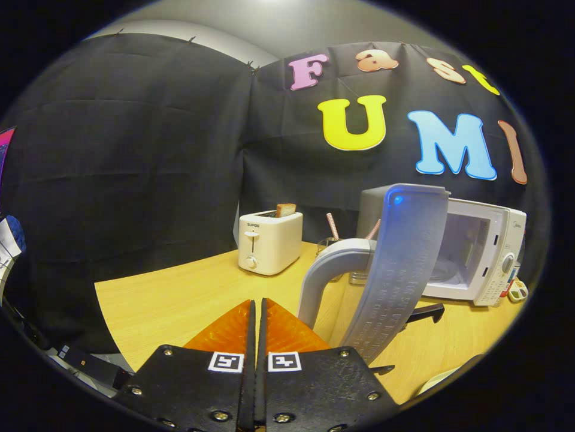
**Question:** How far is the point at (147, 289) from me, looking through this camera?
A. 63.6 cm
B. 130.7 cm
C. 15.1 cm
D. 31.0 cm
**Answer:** D.

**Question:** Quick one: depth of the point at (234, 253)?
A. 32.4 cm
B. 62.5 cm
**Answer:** B.

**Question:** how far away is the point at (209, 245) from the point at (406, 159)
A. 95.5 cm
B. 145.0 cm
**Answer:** A.

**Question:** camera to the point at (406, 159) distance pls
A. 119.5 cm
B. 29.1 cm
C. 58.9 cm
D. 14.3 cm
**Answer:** C.

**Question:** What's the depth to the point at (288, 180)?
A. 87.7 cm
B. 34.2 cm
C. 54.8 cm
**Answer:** A.

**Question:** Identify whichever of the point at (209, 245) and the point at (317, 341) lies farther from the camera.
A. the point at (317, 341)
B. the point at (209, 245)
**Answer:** B.

